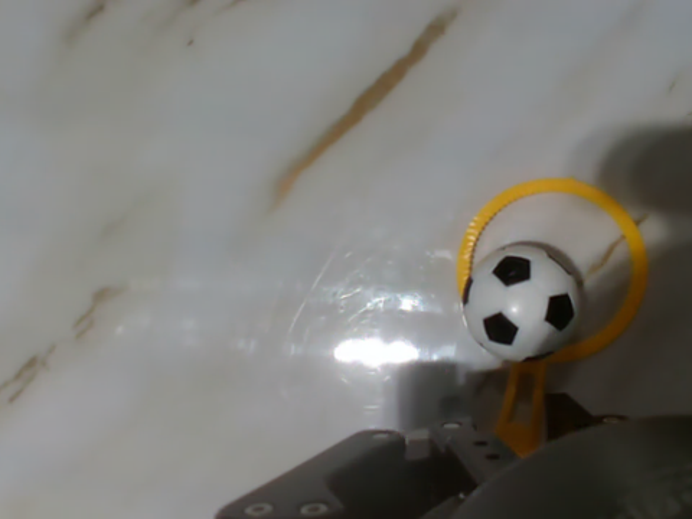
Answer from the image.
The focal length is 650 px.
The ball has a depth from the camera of 186mm.
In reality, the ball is 33mm wide.
